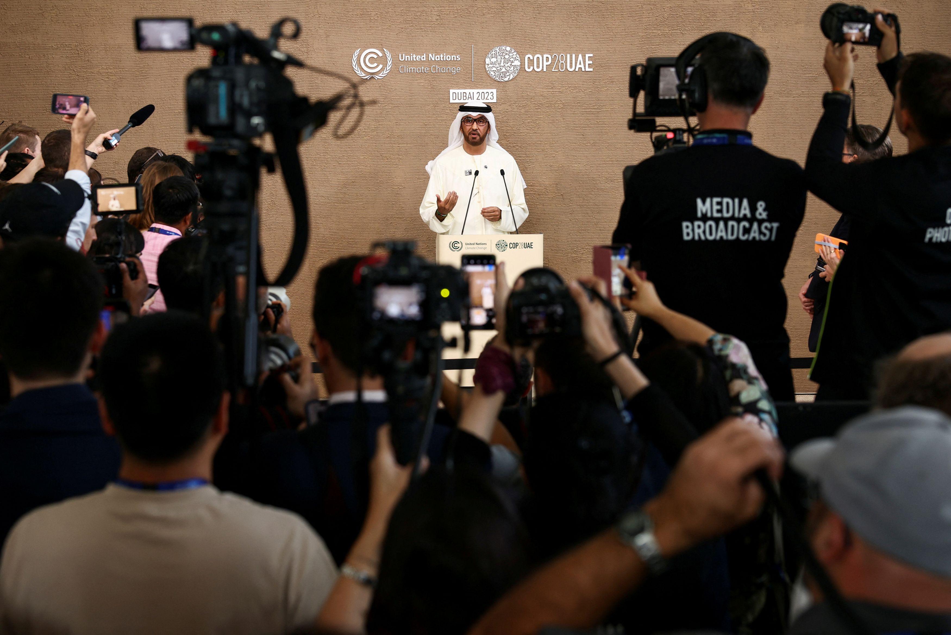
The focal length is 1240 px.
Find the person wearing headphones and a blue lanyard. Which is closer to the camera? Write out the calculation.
Person wearing headphones: pixel (718, 212), depth ≈ 294.2 cm
Blue lanyard: pixel (163, 485), depth ≈ 200.0 cm
Compare the depths: 200.0 < 294.2
Closer to the camera: blue lanyard
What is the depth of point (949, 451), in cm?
160.6
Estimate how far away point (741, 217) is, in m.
2.947
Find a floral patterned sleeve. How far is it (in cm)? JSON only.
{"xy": [744, 381], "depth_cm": 247.0}
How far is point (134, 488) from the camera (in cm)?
199.7
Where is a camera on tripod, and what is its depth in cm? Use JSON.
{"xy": [657, 102], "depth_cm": 319.5}
